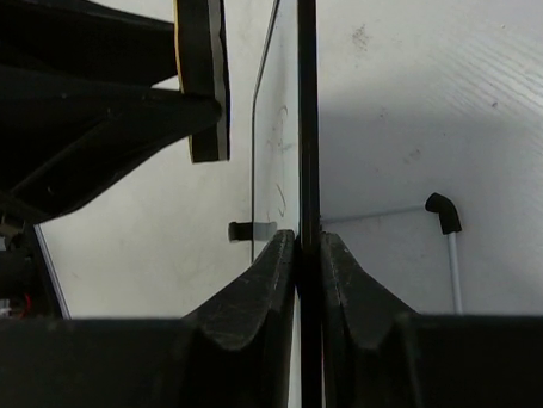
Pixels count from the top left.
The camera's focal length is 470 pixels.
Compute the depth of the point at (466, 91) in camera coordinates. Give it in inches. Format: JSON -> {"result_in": 10}
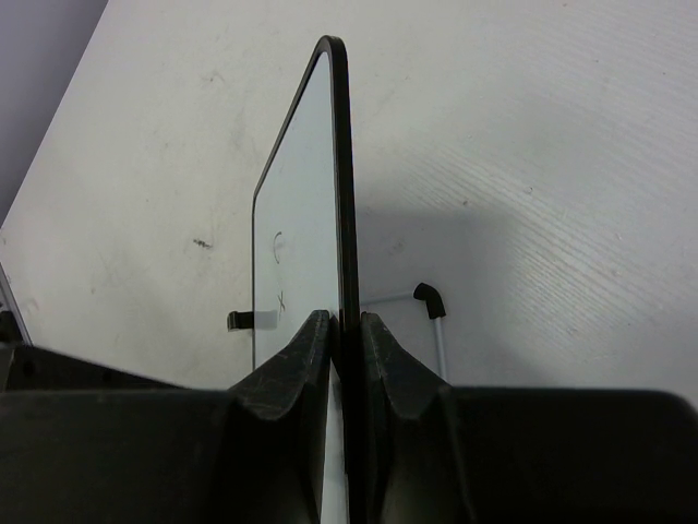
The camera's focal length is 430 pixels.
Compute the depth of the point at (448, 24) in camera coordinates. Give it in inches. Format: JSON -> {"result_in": 12}
